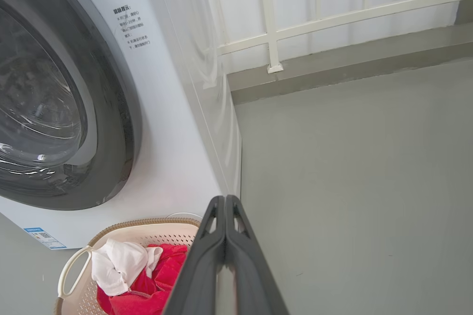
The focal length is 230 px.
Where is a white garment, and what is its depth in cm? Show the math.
Location: (121, 258)
Edge pixels: (91, 264), (151, 273)
Size in the image = sqrt((151 - 91)^2 + (273 - 264)^2) = 61 px
True size: about 12.1 cm
Distance from the camera = focal length * true size / size in the image = 230 * 12.1 / 61 = 45.6 cm
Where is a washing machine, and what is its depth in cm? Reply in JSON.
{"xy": [81, 95], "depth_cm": 33.5}
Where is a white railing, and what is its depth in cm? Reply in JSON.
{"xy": [322, 23], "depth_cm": 104.2}
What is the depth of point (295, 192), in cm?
65.5
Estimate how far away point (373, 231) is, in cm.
50.8
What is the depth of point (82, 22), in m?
0.258
